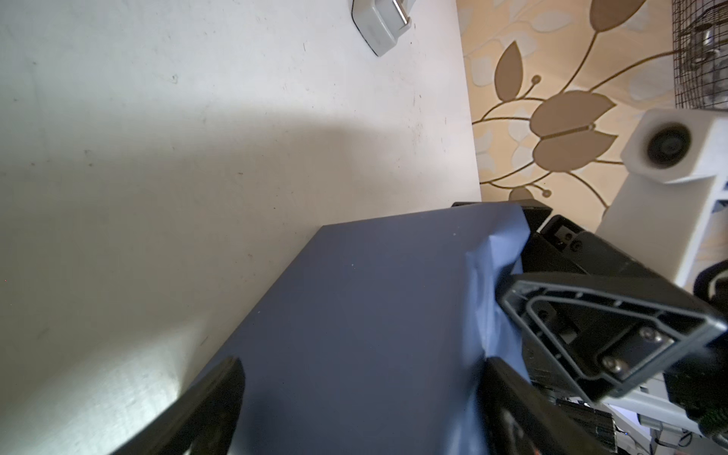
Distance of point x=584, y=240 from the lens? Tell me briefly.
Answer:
The distance between the lens and point x=584, y=240 is 0.17 meters.
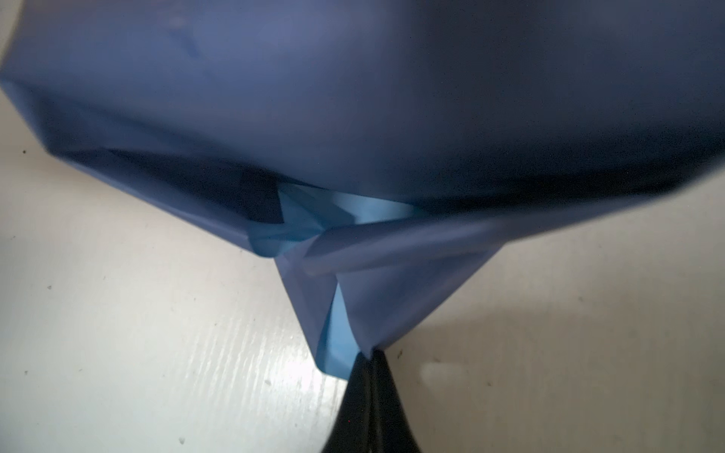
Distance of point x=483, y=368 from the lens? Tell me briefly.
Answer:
The distance between the lens and point x=483, y=368 is 0.09 meters.
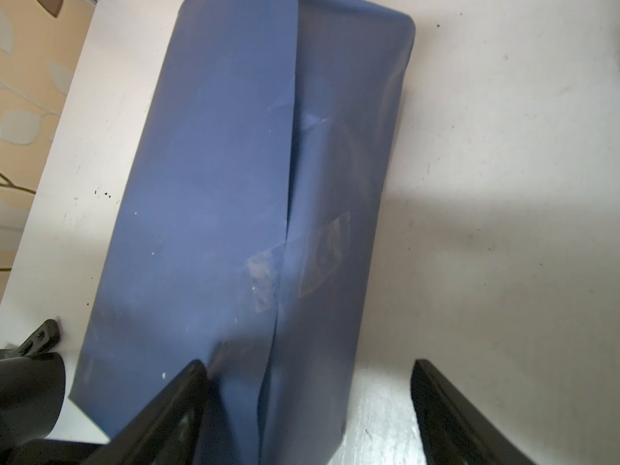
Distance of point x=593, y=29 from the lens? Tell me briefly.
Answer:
The distance between the lens and point x=593, y=29 is 0.12 meters.
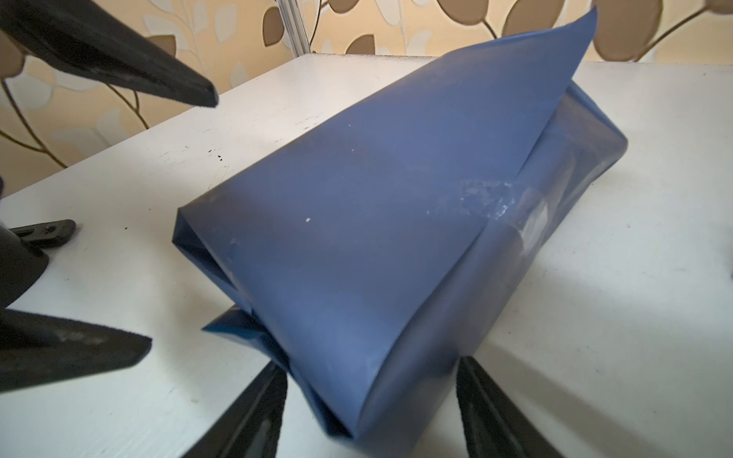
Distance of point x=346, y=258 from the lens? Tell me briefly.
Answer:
The distance between the lens and point x=346, y=258 is 0.09 meters.
